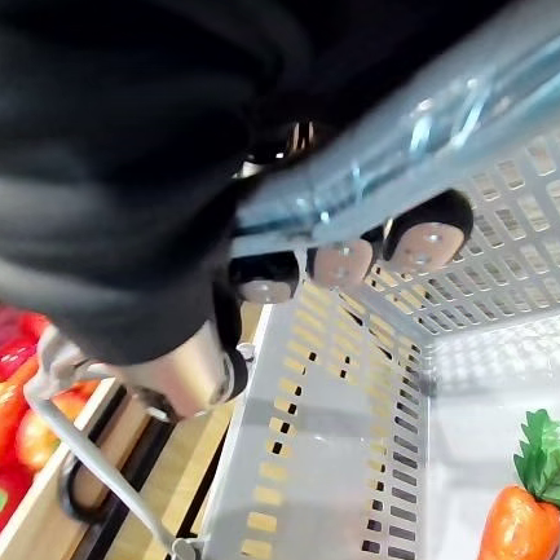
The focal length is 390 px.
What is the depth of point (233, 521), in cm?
19.9
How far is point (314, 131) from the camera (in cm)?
7.1
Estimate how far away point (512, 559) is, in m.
0.232
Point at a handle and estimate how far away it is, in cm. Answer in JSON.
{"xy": [510, 93], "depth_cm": 4.9}
